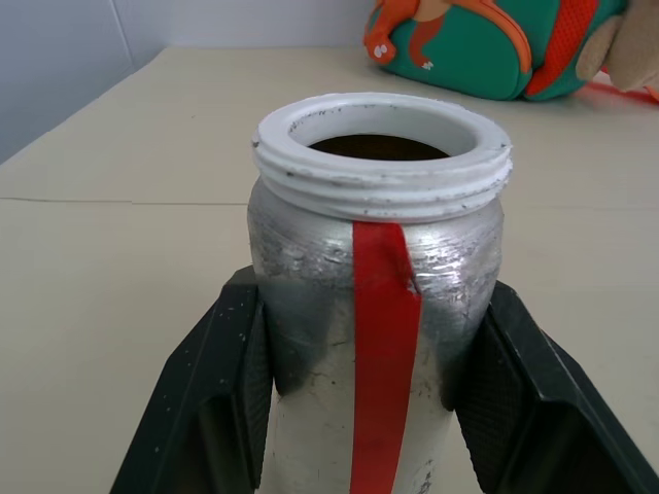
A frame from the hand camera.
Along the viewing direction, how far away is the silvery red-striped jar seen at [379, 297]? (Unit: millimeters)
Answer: Roughly 58 mm.
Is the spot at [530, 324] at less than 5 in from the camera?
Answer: yes
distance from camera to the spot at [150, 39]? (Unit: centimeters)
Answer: Depth: 59.3 cm.
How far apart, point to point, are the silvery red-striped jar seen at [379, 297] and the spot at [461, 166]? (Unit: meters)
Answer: Just about 0.022 m.
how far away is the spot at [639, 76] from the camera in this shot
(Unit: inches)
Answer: 12.5 in or so.
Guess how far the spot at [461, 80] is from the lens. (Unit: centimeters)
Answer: Looks like 41.6 cm.
